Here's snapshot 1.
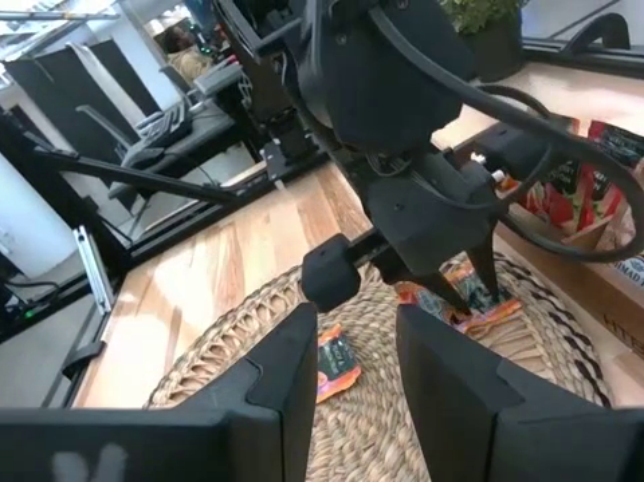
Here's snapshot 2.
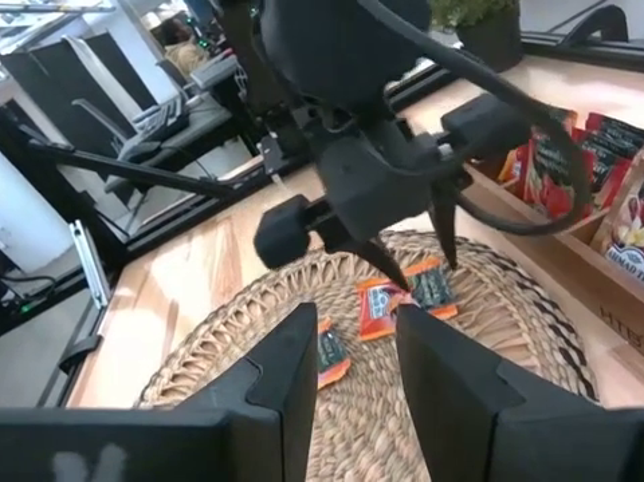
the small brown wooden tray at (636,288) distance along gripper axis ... 9.5 cm
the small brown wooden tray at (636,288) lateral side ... right
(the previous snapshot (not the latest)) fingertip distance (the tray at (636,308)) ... 18.3 cm
